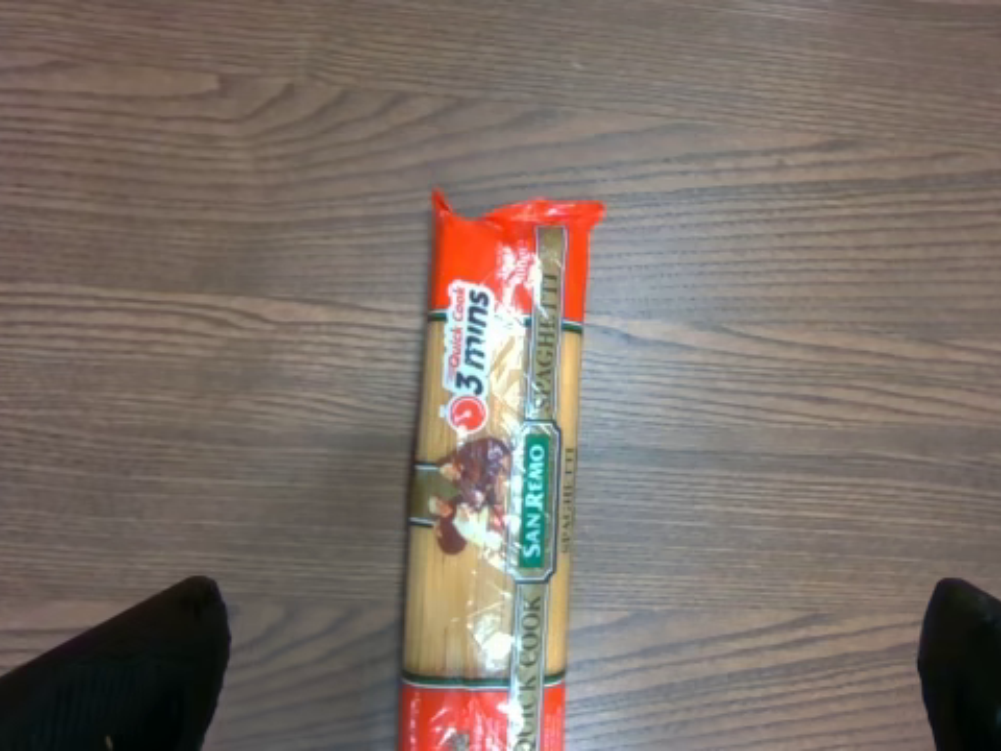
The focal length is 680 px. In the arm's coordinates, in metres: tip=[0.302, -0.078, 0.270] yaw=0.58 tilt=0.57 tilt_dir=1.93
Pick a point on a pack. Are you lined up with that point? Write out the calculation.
Pack: pixel (501, 480)
Spot straight below the gripper: (492, 492)
Gap right in the image: about 0.005 m
Gap up in the image: about 0.005 m
Image right, in the arm's axes = (cos(yaw), sin(yaw)) = (cos(0.58), sin(0.58)) = (0.836, 0.548)
Image up, in the arm's axes = (-sin(yaw), cos(yaw)) = (-0.548, 0.836)
Move = gap right * image right + gap up * image up = 0.005 * (0.836, 0.548) + 0.005 * (-0.548, 0.836) = (0.001, 0.007) m
Goal = tip + move = (0.302, -0.078) + (0.001, 0.007) = (0.303, -0.071) m
Length of the move = sqrt(0.001^2 + 0.007^2) = 0.007 m
Lined up (within 0.02 m)? 0.007 < 0.02, so yes
